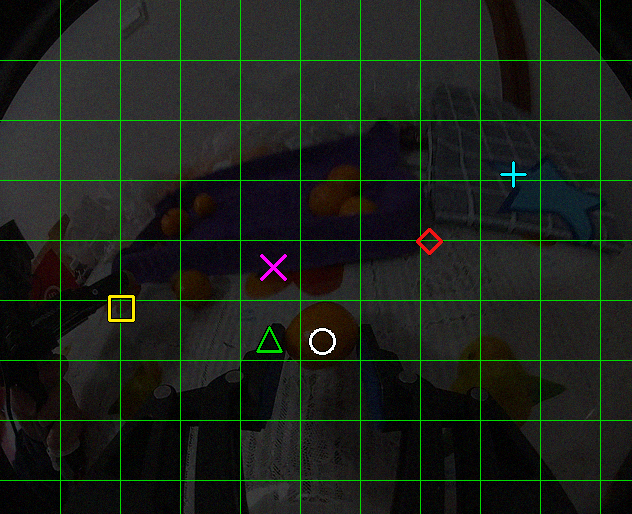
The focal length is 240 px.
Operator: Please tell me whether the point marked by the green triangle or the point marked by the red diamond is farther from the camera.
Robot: The point marked by the red diamond
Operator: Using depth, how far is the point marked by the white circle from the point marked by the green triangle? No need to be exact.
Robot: 23 millimeters
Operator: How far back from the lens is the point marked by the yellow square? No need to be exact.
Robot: 224 millimeters
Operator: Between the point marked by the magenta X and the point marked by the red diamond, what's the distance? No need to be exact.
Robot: 127 millimeters
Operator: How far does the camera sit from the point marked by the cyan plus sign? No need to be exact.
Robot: 187 millimeters
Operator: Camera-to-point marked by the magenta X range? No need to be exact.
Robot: 195 millimeters
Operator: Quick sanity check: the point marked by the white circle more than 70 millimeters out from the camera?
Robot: Yes
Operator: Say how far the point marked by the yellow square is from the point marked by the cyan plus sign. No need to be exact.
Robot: 482 millimeters
